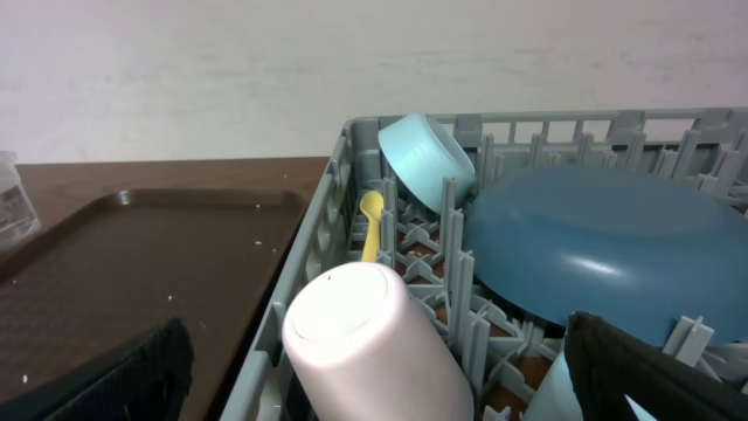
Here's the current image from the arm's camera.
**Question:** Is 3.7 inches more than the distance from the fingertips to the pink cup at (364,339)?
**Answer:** Yes

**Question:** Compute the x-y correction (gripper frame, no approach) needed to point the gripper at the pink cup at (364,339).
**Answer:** 0.1 inches to the left, 1.2 inches down

